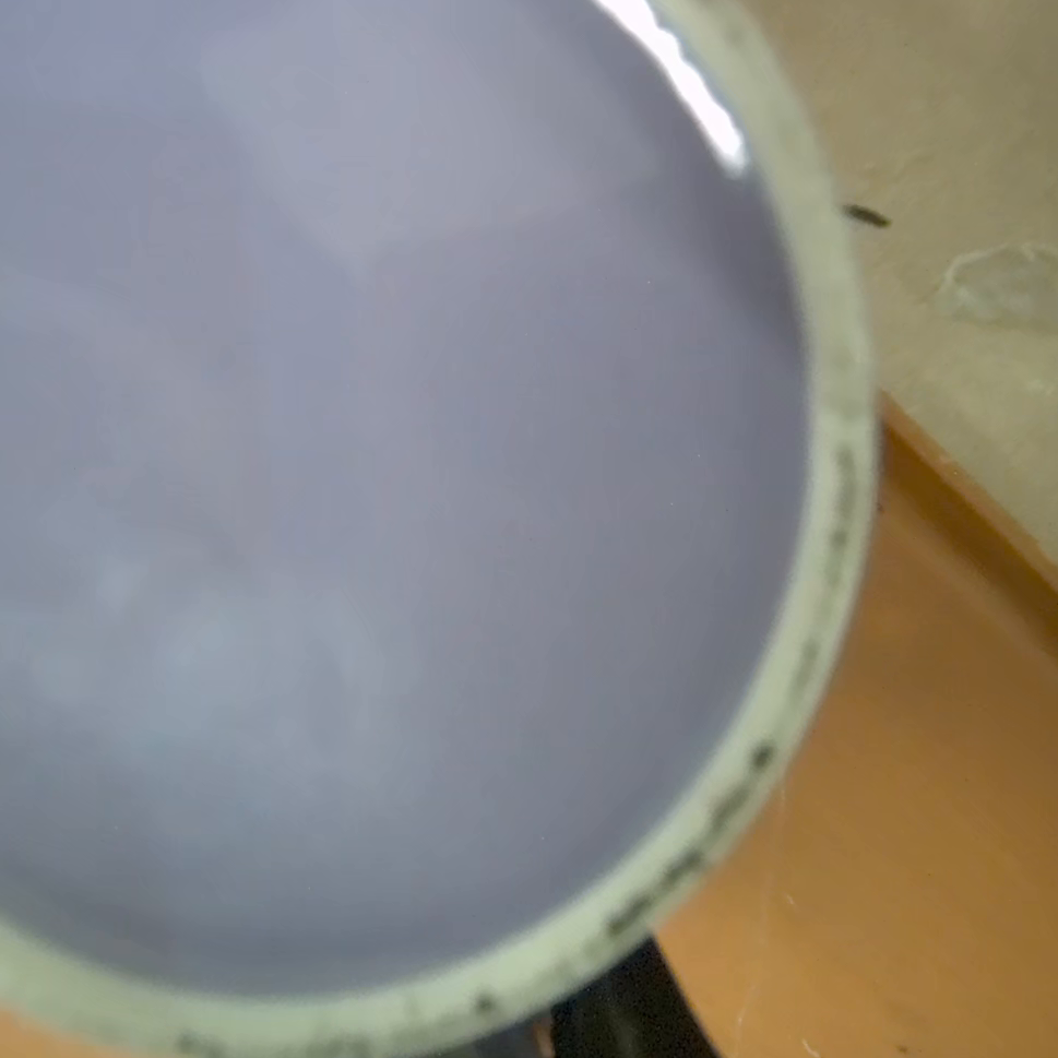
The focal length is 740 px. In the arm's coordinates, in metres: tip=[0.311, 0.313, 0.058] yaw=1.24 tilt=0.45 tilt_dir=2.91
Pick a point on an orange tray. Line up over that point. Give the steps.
Orange tray: pixel (1022, 898)
Spot straight below the gripper: (470, 724)
Error right in the image ≈ 0.098 m
Error up in the image ≈ -0.028 m
Image right, in the arm's axes = (cos(yaw), sin(yaw)) = (cos(1.24), sin(1.24)) = (0.325, 0.946)
Image up, in the arm's axes = (-sin(yaw), cos(yaw)) = (-0.946, 0.325)
Move = error right · image right + error up · image up = 0.098 · (0.325, 0.946) + (-0.028) · (-0.946, 0.325) = (0.058, 0.084) m
Goal = tip + move = (0.311, 0.313) + (0.058, 0.084) = (0.369, 0.397) m
Distance to move = √(0.058² + 0.084²) = 0.102 m
Lined up to begin with (within 0.02 m)? 0.102 ≥ 0.02, so no
